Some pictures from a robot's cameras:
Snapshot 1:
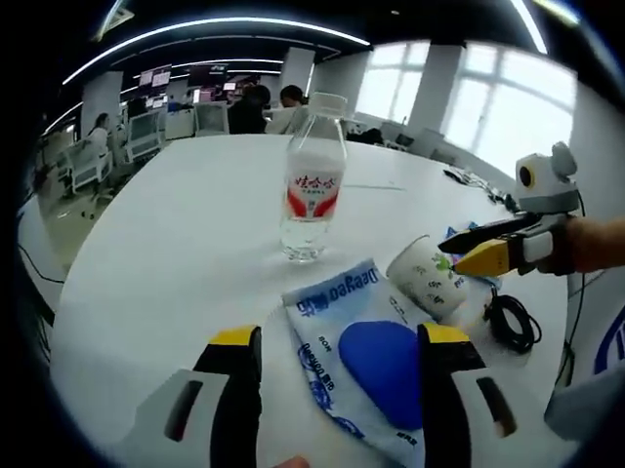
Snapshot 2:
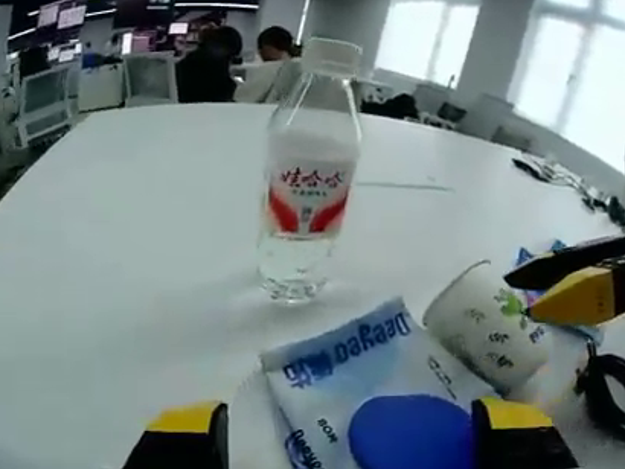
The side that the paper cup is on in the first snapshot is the right.
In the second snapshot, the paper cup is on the right.
